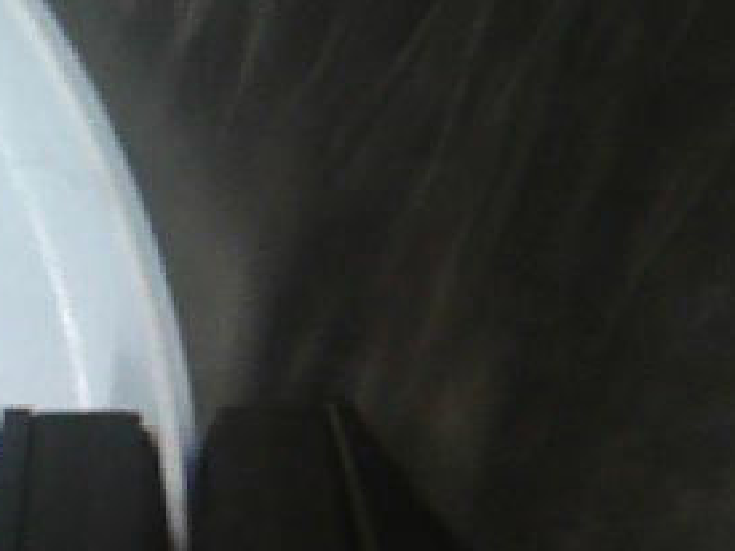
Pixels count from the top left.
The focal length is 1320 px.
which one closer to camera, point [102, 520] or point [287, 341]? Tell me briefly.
It's point [102, 520].
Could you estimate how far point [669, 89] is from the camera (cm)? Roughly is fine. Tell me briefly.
Looks like 16 cm.
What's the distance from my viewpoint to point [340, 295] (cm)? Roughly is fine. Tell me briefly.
Looks like 16 cm.
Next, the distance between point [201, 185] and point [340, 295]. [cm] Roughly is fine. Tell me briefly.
That's roughly 2 cm.
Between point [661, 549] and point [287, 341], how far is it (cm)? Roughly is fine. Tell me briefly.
~5 cm
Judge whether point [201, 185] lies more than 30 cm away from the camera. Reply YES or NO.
NO
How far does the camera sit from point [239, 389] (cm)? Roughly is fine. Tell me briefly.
16 cm or so.
